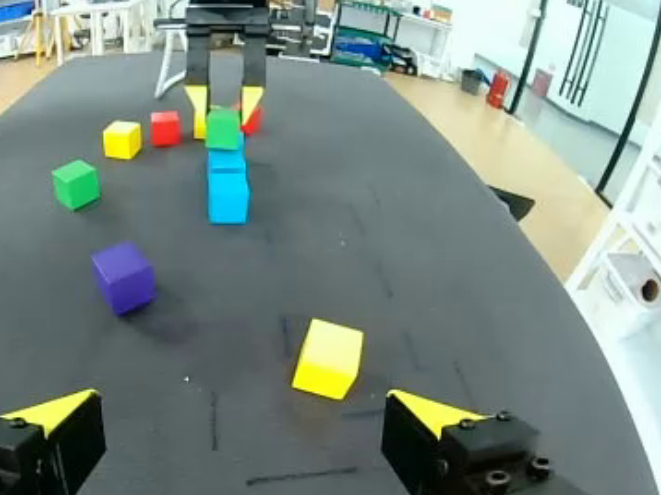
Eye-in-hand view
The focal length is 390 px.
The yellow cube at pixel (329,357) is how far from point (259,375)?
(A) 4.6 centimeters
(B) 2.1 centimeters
A
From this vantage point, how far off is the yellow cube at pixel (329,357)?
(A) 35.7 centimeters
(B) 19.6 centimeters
B
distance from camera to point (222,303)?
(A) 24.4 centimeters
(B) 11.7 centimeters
A
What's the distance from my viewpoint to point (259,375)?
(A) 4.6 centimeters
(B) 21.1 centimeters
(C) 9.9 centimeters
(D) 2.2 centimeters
B
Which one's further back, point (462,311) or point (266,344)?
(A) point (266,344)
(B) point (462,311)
B
